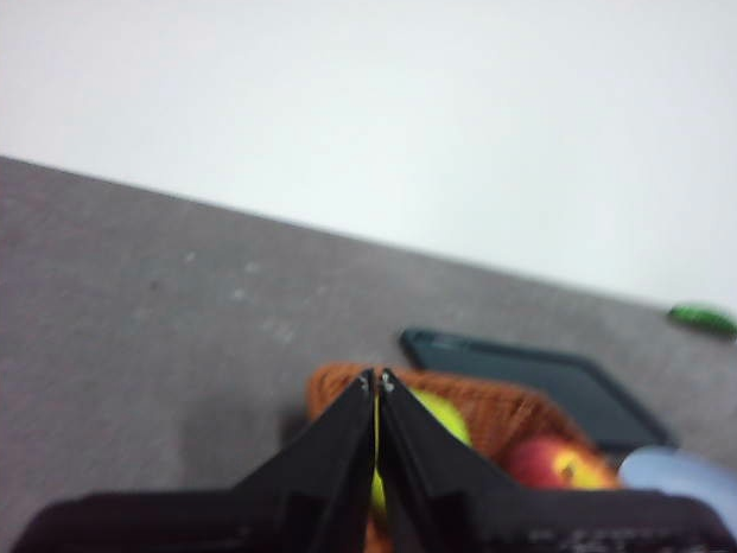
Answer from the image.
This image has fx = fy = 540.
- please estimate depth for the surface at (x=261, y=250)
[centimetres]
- Its depth is about 66.8 cm.
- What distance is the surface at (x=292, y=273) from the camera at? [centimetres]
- Looks like 63.5 cm.
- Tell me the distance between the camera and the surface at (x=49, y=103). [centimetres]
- About 66.7 cm from the camera.
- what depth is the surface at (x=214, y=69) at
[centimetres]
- 69.9 cm, roughly.
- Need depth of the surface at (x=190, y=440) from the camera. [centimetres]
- I'd estimate 33.5 cm.
